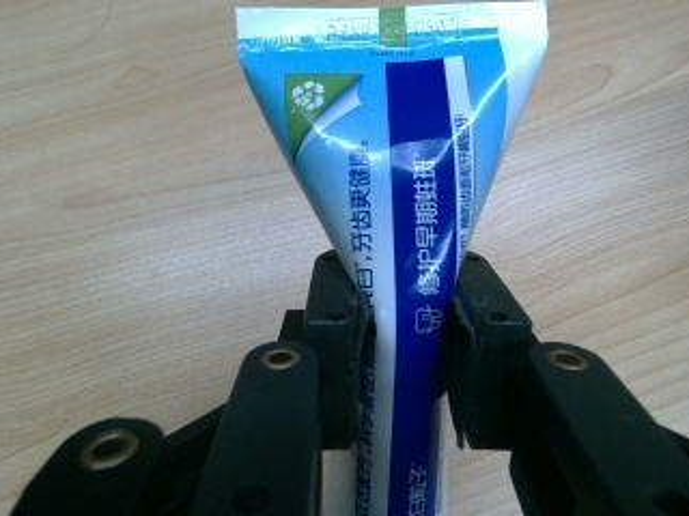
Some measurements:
Query: How far from the camera would you say pixel x=50, y=383 is, in mm? Return JSON.
Result: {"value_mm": 178}
Query: Less than 100 millimeters between the lens and pixel x=599, y=392? Return JSON.
Result: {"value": true}
Query: i need the depth for pixel x=197, y=158
Answer in mm. Return JSON.
Result: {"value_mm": 207}
Query: Report the depth value at pixel x=528, y=205. Answer in mm. Return JSON.
Result: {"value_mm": 200}
